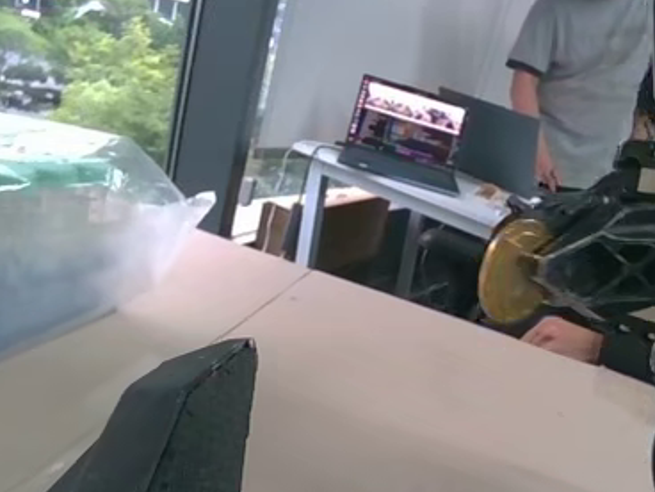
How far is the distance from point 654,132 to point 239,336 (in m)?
0.400

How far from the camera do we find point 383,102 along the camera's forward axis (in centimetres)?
169.9

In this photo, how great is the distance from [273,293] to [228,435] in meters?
0.597

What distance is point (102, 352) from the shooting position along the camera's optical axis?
504 mm

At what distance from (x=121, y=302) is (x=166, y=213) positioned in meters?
0.082

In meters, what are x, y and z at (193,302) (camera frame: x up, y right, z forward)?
(-0.050, -0.115, 0.618)

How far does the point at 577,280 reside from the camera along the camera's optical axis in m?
0.155

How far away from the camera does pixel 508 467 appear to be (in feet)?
1.518

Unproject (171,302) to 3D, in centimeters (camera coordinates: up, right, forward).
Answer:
(-4.9, -13.2, 60.9)

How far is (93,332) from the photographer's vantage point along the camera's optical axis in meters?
0.530

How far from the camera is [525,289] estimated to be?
152 millimetres

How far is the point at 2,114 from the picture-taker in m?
0.547

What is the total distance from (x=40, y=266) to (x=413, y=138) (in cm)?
129.7

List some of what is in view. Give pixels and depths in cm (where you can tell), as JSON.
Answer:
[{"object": "open laptop", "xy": [401, 129], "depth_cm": 170.0}, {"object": "person", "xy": [591, 41]}]

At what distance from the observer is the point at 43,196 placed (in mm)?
470
